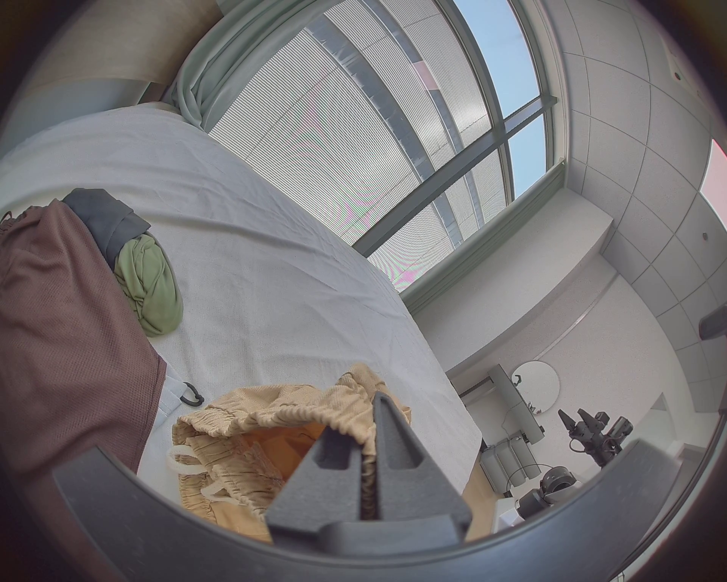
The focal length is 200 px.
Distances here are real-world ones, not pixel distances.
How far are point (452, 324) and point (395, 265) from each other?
3.033 feet

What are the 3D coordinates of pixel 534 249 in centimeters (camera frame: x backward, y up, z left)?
(-170.5, 46.3, -189.6)

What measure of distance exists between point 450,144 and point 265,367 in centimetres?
174.4

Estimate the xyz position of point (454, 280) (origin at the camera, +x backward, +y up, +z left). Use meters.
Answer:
(-2.067, 0.114, -1.027)

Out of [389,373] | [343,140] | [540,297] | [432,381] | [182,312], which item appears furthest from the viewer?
[540,297]

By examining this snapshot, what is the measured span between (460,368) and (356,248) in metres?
1.72

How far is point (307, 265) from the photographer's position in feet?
2.04

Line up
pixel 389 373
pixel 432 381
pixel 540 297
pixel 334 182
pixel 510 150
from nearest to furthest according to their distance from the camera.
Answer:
pixel 389 373 < pixel 432 381 < pixel 334 182 < pixel 510 150 < pixel 540 297

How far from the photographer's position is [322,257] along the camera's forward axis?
0.78 m

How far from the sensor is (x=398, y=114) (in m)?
0.94

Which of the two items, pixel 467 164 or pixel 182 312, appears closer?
pixel 182 312

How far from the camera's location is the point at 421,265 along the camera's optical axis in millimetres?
1896

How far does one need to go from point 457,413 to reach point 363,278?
0.86 meters

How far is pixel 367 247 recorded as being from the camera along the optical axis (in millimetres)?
1514

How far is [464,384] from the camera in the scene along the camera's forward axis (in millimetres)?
2125

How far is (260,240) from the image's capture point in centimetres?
48.4

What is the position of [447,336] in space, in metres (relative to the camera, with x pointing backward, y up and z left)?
(-1.984, -0.490, -0.923)

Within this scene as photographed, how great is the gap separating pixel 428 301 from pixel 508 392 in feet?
4.58

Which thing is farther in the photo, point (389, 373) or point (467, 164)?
point (467, 164)

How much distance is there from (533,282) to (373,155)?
1941 mm

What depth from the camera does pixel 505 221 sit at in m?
1.69

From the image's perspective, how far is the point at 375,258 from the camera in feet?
5.39

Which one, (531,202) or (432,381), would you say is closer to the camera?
(432,381)
